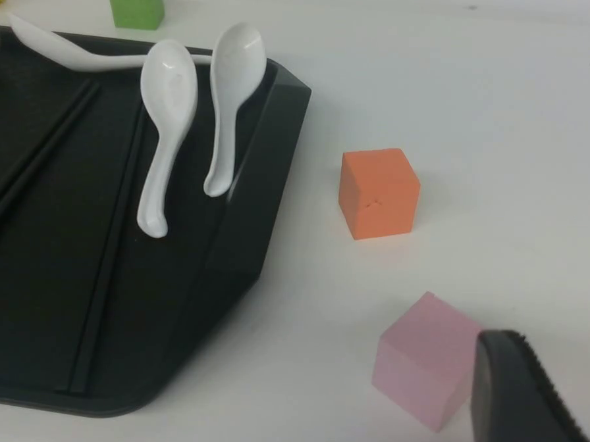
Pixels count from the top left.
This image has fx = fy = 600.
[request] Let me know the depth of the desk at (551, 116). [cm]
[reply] 44.6
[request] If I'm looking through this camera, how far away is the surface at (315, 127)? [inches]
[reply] 16.6
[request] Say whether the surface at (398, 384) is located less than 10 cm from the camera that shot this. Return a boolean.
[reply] False
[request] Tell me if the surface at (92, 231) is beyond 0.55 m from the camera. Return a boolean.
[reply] False
